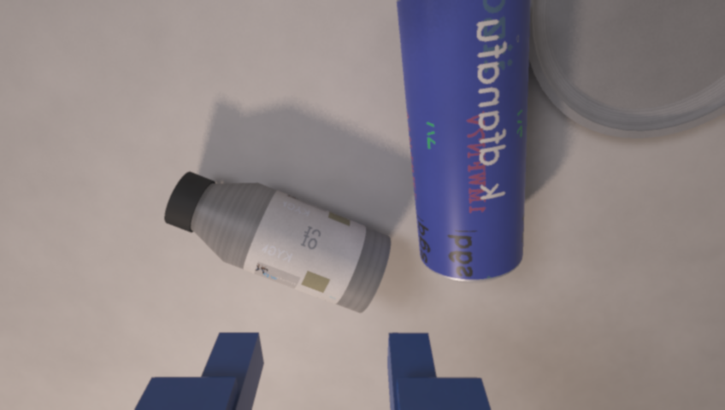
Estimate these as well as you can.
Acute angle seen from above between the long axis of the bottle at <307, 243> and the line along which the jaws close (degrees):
23
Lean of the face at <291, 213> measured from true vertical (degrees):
24
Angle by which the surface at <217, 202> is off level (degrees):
53
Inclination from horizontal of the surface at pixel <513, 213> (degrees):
39
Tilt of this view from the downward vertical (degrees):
24
